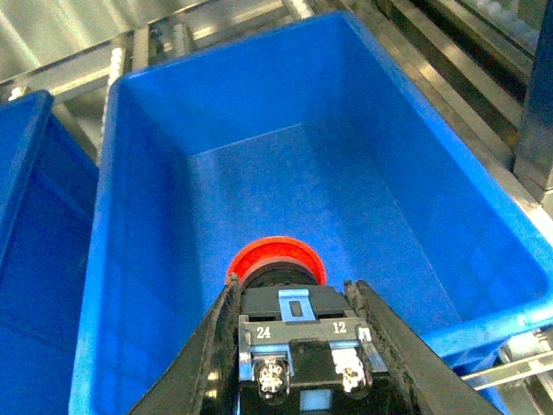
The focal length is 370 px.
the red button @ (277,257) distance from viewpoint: 12 cm
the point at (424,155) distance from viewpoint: 35 cm
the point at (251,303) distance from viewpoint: 9 cm
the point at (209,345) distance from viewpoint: 7 cm
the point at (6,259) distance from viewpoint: 34 cm
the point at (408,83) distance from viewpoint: 37 cm
